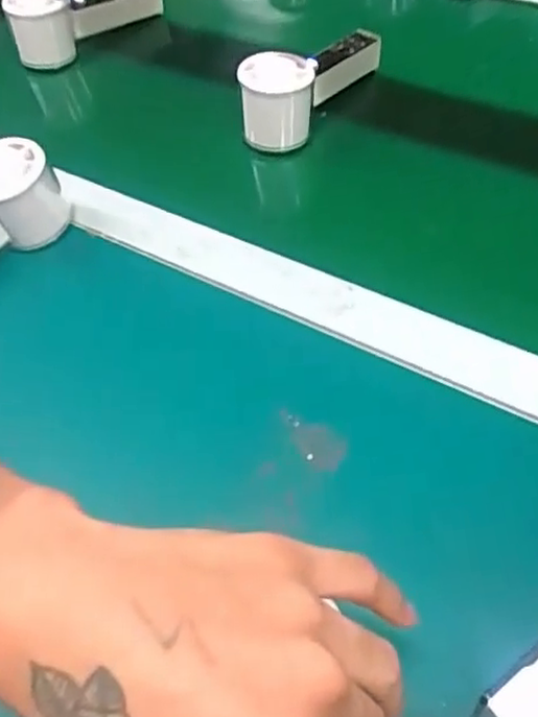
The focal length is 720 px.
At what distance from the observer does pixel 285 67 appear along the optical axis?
530 mm

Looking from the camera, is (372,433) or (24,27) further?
(24,27)

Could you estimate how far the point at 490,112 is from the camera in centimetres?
58.1

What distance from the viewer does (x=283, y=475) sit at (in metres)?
0.398

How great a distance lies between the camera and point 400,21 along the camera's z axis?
76.6cm

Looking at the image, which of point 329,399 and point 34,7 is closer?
point 329,399

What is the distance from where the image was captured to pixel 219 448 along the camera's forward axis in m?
0.420

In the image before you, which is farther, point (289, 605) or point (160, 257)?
point (160, 257)

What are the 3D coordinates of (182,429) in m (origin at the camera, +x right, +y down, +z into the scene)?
(-0.051, 0.041, 0.433)

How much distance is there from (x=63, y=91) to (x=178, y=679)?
617mm

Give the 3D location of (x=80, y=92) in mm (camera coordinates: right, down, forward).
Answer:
(-186, -264, 701)

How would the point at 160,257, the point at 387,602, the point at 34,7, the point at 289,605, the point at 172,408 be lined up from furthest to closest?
the point at 34,7
the point at 160,257
the point at 172,408
the point at 387,602
the point at 289,605

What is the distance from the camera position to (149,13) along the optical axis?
72.2 cm

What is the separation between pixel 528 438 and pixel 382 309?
11.8cm

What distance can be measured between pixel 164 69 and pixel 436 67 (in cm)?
31.8

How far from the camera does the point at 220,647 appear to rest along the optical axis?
0.695 feet

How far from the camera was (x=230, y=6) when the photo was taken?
0.888m

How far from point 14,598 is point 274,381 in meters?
0.229

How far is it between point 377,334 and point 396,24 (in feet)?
1.593

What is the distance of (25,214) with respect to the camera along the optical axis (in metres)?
0.488

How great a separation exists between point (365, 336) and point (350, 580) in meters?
0.205

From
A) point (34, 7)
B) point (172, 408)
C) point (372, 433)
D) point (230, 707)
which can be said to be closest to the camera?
point (230, 707)

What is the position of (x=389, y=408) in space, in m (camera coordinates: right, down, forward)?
(0.067, 0.028, 0.408)
